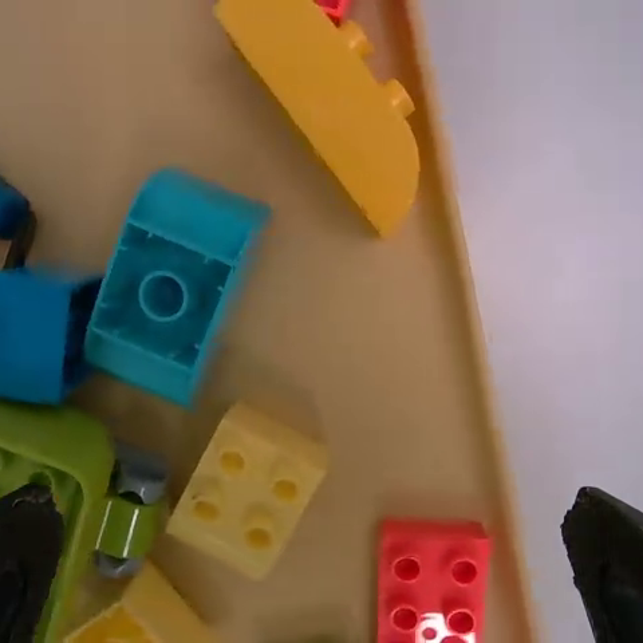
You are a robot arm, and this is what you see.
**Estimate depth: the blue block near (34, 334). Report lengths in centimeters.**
13.0 centimeters

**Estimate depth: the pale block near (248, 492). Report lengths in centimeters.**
14.5 centimeters

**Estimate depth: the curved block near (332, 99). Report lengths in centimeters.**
11.5 centimeters

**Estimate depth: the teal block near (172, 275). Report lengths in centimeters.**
13.5 centimeters

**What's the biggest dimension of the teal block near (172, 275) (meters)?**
0.059 meters

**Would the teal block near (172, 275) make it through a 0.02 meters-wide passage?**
no

